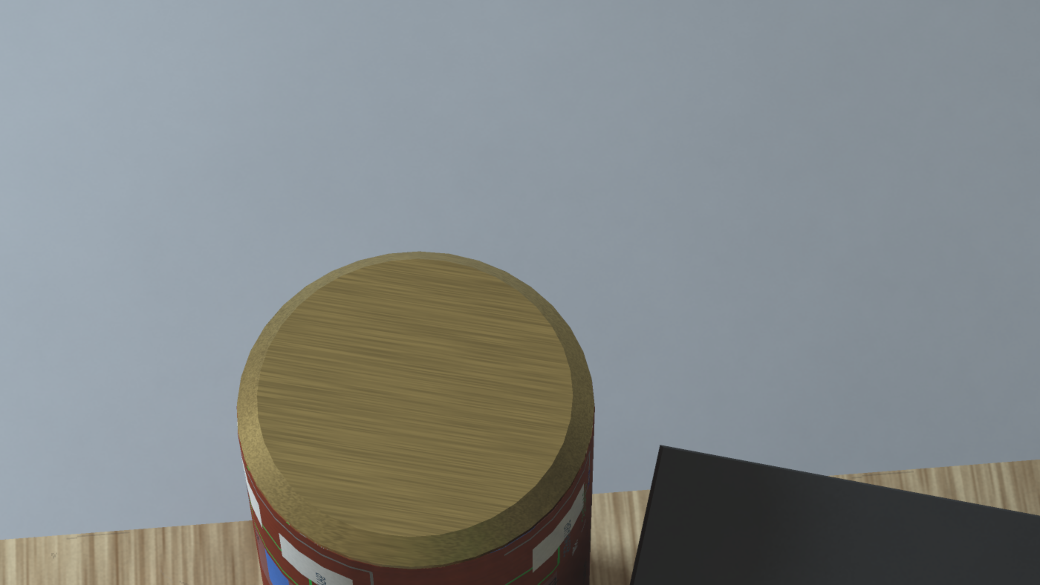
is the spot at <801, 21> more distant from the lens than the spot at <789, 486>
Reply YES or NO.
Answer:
YES.
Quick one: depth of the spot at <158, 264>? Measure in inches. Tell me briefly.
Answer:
The depth is 30.2 in.
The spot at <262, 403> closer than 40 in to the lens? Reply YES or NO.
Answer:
YES.
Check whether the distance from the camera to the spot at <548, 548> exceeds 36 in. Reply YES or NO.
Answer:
NO.
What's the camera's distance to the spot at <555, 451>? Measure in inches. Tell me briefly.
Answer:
23.8 in from the camera.
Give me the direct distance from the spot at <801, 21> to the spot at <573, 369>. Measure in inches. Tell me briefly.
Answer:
~8.3 in
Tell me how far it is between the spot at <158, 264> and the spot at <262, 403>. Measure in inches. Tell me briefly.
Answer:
Estimated: 6.4 in.
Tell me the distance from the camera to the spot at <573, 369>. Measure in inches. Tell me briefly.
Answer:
I'd estimate 24.2 in.
